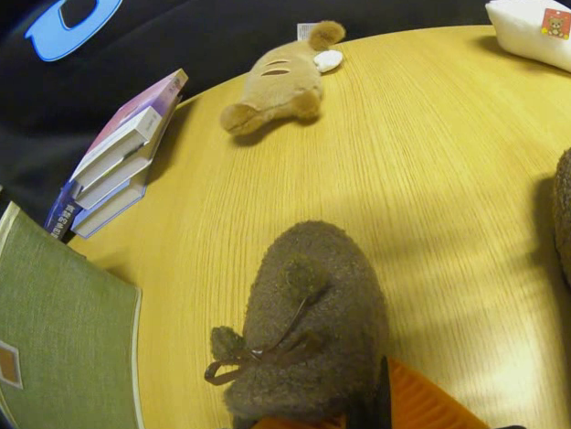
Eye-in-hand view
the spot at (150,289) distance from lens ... 28.4 centimetres
